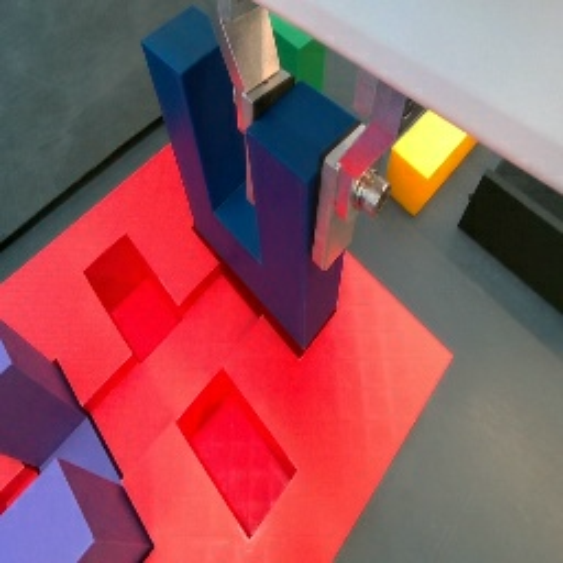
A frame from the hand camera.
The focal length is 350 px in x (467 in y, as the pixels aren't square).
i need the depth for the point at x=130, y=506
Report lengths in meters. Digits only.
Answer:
0.173
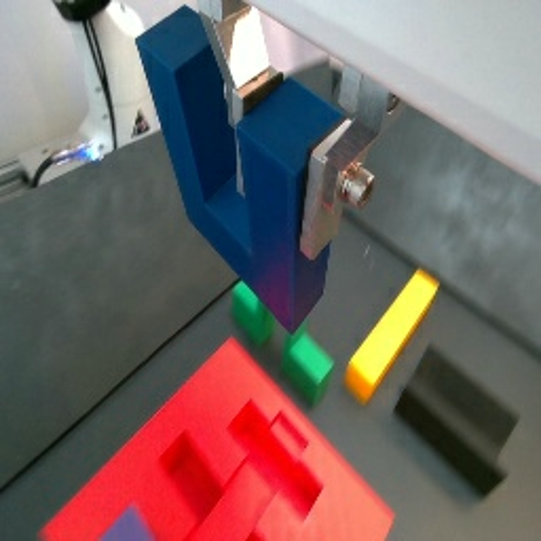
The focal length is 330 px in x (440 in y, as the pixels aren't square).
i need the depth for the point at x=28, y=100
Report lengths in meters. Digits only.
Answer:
0.729
